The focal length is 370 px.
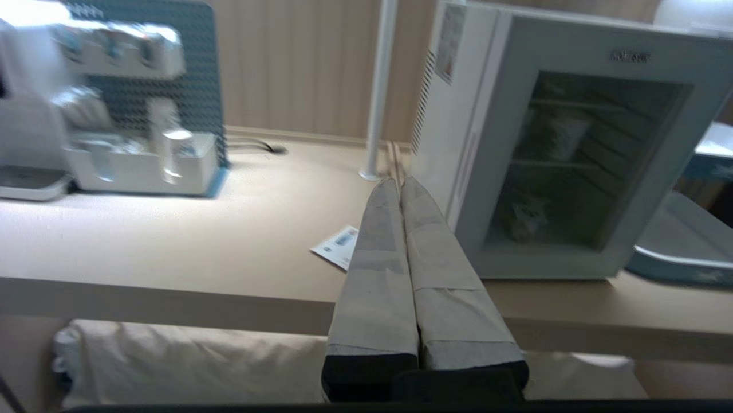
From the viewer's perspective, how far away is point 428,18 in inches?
40.66

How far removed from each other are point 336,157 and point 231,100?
0.374m

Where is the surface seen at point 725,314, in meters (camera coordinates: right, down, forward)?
(0.713, 0.201, 0.725)

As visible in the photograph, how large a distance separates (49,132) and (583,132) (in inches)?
44.17

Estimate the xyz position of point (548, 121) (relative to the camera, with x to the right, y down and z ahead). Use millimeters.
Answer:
(361, -175, 723)

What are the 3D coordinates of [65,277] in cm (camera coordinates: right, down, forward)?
(-50.4, 11.1, 62.7)

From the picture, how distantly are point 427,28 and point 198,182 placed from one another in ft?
2.434

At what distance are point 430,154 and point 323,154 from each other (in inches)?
17.80

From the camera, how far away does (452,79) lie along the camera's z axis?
676mm

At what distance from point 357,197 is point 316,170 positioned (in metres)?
0.171

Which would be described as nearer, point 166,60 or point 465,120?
point 465,120

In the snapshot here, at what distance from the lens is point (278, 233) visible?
79.1 cm

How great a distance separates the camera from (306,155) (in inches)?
44.72

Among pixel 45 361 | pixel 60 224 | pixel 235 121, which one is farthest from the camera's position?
pixel 235 121

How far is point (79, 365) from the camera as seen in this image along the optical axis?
0.902 meters

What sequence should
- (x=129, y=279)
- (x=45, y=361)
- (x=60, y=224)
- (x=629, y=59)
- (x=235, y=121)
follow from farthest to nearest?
(x=235, y=121)
(x=45, y=361)
(x=60, y=224)
(x=129, y=279)
(x=629, y=59)

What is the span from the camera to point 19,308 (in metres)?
0.657

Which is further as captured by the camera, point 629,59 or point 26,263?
point 26,263

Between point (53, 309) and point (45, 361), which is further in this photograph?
point (45, 361)

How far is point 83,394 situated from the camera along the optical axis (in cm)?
91.8

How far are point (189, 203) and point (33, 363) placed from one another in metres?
0.514

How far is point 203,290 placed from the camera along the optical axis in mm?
633

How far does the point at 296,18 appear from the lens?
1032mm
